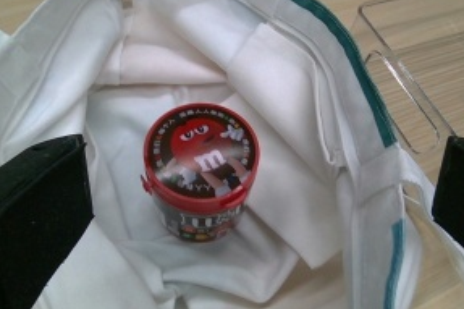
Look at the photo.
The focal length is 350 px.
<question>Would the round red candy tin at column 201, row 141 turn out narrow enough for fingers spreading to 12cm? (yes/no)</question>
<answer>yes</answer>
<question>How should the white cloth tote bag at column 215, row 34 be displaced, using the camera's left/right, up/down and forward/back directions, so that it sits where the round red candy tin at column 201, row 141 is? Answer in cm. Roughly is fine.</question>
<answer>left: 0cm / down: 9cm / back: 9cm</answer>
